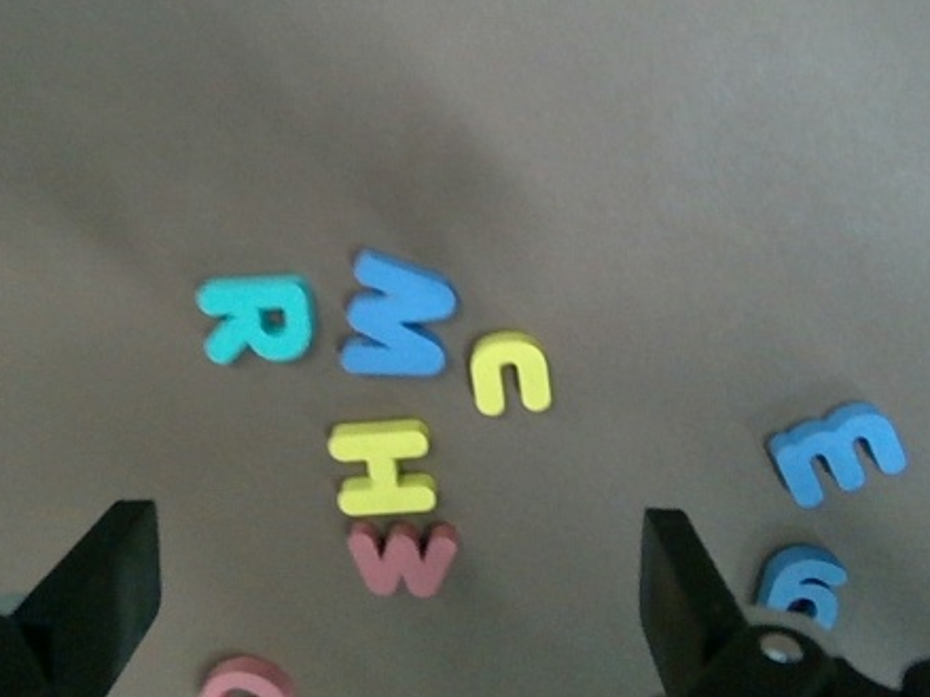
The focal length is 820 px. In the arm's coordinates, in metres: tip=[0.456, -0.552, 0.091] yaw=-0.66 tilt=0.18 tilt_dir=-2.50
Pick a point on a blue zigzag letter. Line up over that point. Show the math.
Blue zigzag letter: at (416, 293)
Going straight down, the gripper lands at: (433, 362)
Offset right in the image ≈ -0.005 m
Offset up in the image ≈ 0.023 m
Image right, in the arm's axes = (cos(yaw), sin(yaw)) = (cos(-0.66), sin(-0.66)) = (0.790, -0.613)
Image up, in the arm's axes = (-sin(yaw), cos(yaw)) = (0.613, 0.790)
Move = offset right · image right + offset up · image up = -0.005 · (0.790, -0.613) + 0.023 · (0.613, 0.790) = (0.010, 0.021) m
New position = tip + move = (0.456, -0.552) + (0.010, 0.021) = (0.466, -0.531) m
Length of the move = √(0.010² + 0.021²) = 0.023 m
Already lined up (within 0.02 m)? 0.023 ≥ 0.02, so no
